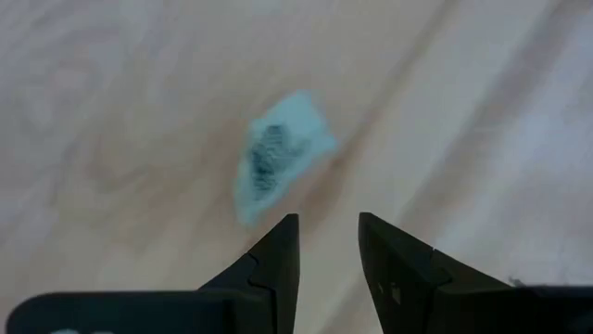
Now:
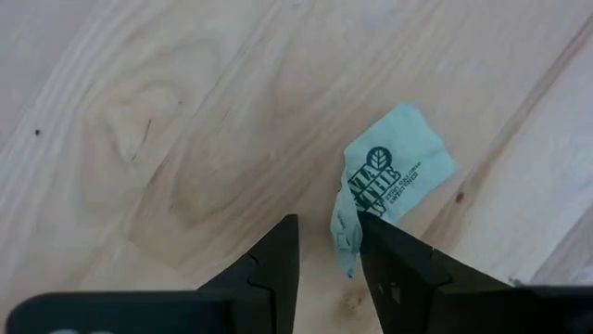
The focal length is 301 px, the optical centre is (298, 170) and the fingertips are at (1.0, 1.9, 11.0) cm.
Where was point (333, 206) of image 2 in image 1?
[235, 174]
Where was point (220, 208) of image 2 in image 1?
[137, 174]
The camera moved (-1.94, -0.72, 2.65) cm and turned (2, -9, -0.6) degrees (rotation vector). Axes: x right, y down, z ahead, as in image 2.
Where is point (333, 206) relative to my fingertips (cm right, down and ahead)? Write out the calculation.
In image 1: (235, 174)
Lens distortion: small
With the camera's turn undone = (235, 174) rotated by (-2, 9, 0.6) degrees = (283, 184)
Disparity in x = 283 - 333 = -50 px
Pixels from centre = 283 - 298 = -15 px
Depth = (focal length * move right - pixels from centre * move ahead) / disparity = (301 * (-1.94) - (-15) * 2.65) / (-50) = (-583.94 - (-39.75)) / (-50) = -544.19 / (-50) = 10.9 cm
Right of the camera = (x - centre x) * depth / focal length = (333 - 298) * 10.9 / 301 = 1.3 cm
Down from the camera = (y - centre y) * depth / focal length = (206 - 170) * 10.9 / 301 = 1.3 cm
Offset = (right, down, depth) - fingertips = (1.3, 1.3, 10.9) - (1.0, 1.9, 11.0) = (0.3, -0.6, -0.1) cm
Between the fingers? yes
